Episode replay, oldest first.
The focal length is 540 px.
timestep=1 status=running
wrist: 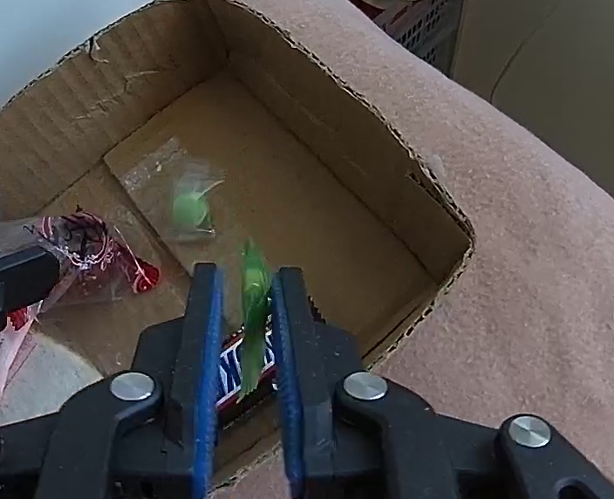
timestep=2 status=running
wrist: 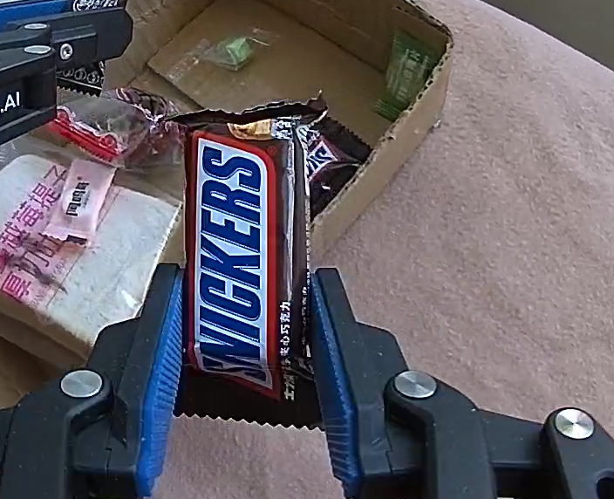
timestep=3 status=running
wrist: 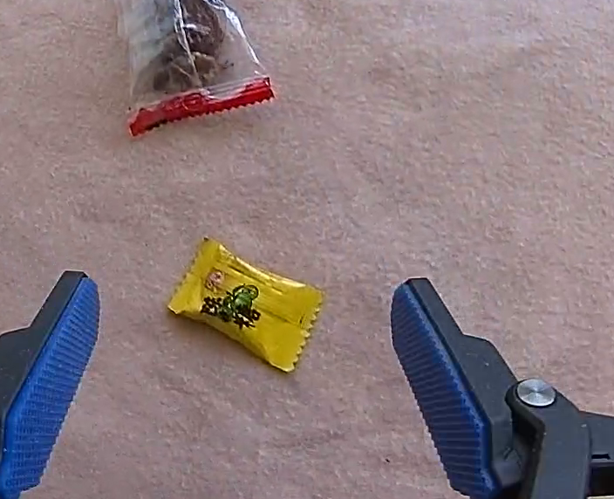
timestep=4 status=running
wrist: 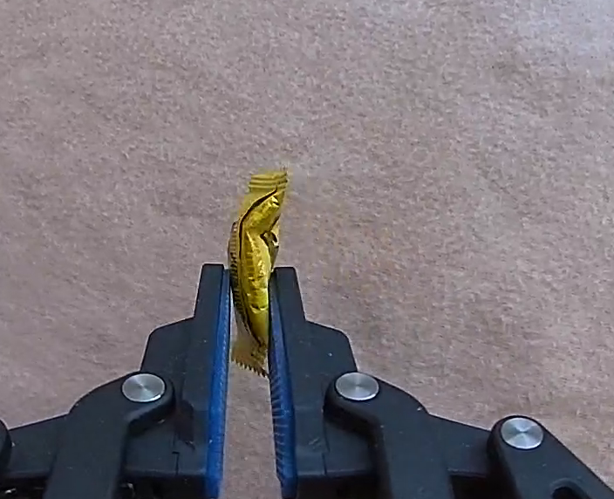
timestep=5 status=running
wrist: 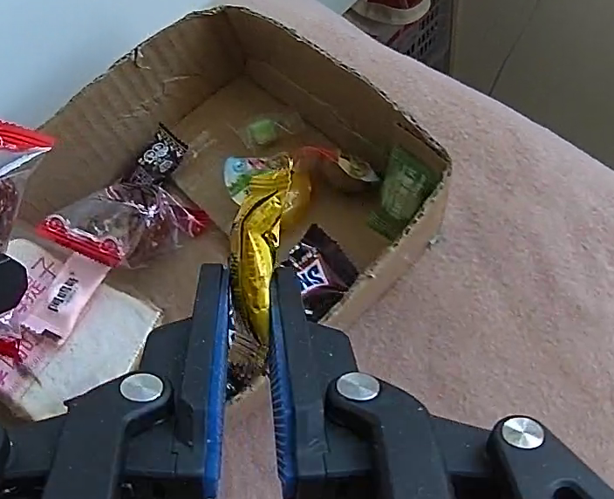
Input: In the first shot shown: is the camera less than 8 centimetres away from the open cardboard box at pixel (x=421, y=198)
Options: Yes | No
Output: No
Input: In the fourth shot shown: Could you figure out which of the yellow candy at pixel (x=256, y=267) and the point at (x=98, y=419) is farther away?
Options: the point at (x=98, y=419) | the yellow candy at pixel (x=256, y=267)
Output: the yellow candy at pixel (x=256, y=267)
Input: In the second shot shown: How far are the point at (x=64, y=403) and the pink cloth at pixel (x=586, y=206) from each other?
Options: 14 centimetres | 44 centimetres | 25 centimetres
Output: 25 centimetres
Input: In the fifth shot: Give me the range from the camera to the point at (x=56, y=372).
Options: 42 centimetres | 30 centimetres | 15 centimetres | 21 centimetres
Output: 21 centimetres
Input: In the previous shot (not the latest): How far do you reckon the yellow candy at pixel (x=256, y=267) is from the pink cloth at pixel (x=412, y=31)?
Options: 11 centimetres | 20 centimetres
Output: 11 centimetres
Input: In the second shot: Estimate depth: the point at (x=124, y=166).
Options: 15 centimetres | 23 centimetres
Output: 23 centimetres
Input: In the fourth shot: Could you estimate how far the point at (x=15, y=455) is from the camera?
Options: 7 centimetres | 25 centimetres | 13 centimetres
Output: 7 centimetres
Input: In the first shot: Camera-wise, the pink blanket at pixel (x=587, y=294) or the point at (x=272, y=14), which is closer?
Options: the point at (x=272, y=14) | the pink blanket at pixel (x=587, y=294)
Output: the pink blanket at pixel (x=587, y=294)
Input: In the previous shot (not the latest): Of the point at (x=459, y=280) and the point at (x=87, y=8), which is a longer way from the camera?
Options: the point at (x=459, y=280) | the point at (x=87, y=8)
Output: the point at (x=87, y=8)
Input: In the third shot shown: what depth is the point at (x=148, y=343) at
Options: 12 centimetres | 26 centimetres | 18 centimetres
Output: 18 centimetres
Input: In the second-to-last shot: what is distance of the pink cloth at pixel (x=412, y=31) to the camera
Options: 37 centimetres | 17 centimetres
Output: 17 centimetres
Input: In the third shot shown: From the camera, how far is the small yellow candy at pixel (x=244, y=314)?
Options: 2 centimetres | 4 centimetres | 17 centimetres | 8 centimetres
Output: 17 centimetres
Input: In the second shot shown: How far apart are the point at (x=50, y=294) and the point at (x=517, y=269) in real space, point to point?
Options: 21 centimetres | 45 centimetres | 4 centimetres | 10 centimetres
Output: 21 centimetres
